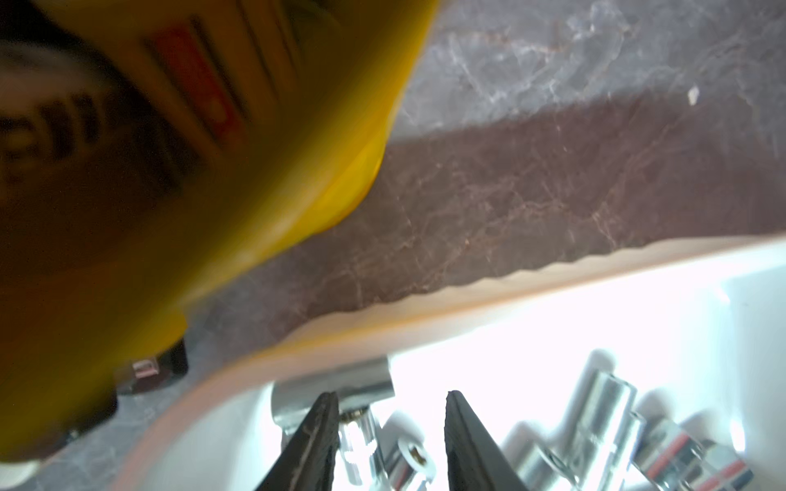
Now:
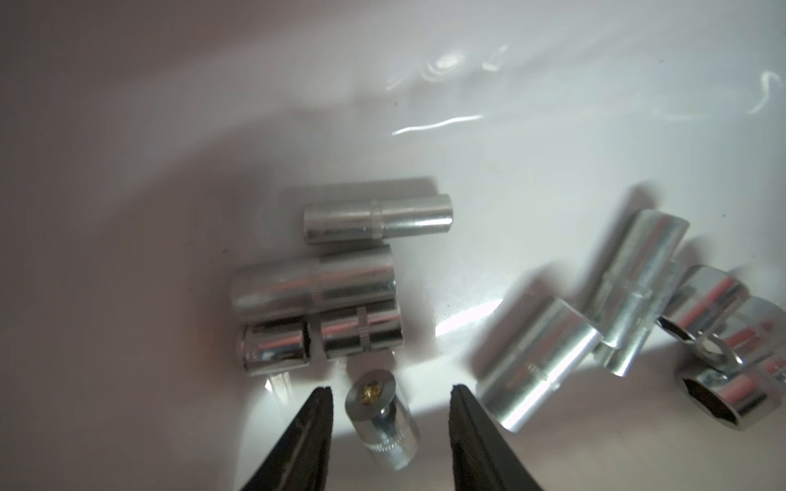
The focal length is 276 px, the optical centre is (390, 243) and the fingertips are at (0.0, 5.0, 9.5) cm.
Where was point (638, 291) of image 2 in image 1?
[602, 444]
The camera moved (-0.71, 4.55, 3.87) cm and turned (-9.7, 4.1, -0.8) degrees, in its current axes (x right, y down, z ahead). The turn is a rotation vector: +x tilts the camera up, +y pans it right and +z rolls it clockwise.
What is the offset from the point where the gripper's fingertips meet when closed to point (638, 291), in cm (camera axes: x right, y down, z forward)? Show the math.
Same point in image 1: (602, 444)
Lens distortion: small
Without the rotation = (602, 444) rotated by (9.7, -4.1, 0.8) degrees = (552, 375)
Shift in x = 552 - 638 = -86 px
Pixels from centre = 552 - 390 = 162 px
Depth = (focal length * move right - pixels from centre * move ahead) / shift = (276 * (-0.71) - 162 * 3.87) / (-86) = (-195.96 - 626.94) / (-86) = -822.9 / (-86) = 9.6 cm
Right of the camera = (x - centre x) * depth / focal length = (638 - 390) * 9.6 / 276 = 8.6 cm
Down from the camera = (y - centre y) * depth / focal length = (291 - 243) * 9.6 / 276 = 1.7 cm
From the fingertips = (right, down, depth) - fingertips = (8.6, 1.7, 9.6) - (0.0, 5.0, 9.5) = (8.6, -3.3, 0.1) cm
Would the fingertips close on that exact spot? no
